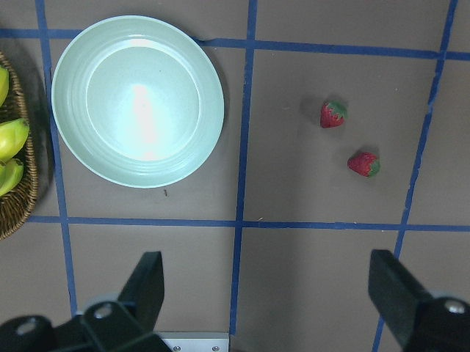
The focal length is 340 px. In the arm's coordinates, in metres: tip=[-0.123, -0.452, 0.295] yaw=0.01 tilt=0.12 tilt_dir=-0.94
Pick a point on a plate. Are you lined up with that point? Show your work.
Plate: pixel (137, 97)
Spot straight below the gripper: (238, 137)
Offset right in the picture: about -0.120 m
Offset up in the picture: about 0.053 m
Picture right, in the arm's axes = (cos(yaw), sin(yaw)) = (cos(0.01), sin(0.01)) = (1.000, 0.010)
Picture up, in the arm's axes = (-sin(yaw), cos(yaw)) = (-0.010, 1.000)
Move = offset right * picture right + offset up * picture up = -0.120 * (1.000, 0.010) + 0.053 * (-0.010, 1.000) = (-0.121, 0.052) m
Target = tip + move = (-0.123, -0.452) + (-0.121, 0.052) = (-0.244, -0.400) m
Distance to move = sqrt((-0.121)^2 + 0.052^2) = 0.132 m
Lined up (within 0.02 m)? 0.132 >= 0.02, so no
